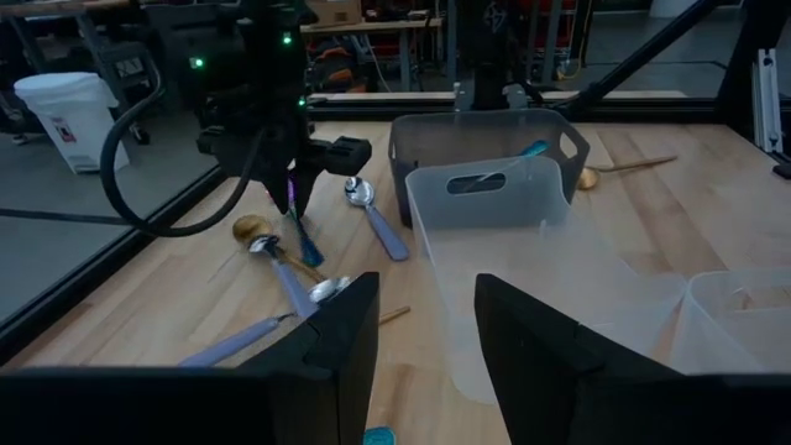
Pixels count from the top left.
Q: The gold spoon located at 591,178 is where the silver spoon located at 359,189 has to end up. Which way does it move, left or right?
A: right
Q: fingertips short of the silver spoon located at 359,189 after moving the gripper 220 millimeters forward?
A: yes
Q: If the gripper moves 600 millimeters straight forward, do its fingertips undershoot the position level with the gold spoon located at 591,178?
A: no
